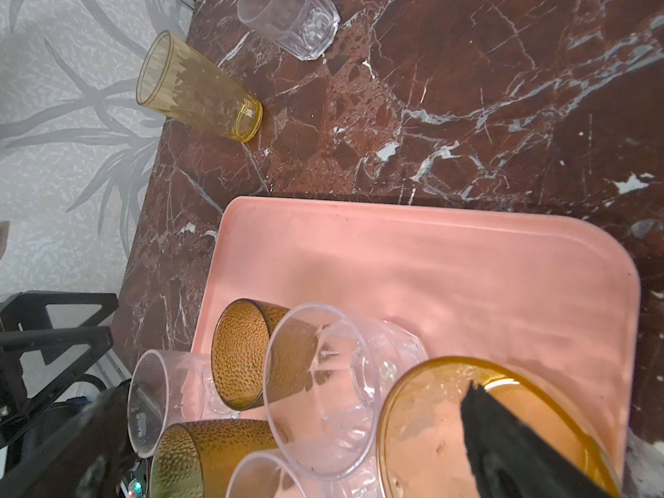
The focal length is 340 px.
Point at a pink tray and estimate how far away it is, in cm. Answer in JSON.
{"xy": [514, 289], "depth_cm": 20.8}
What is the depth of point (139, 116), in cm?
75.9
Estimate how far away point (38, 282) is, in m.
0.658
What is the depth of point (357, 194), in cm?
31.4
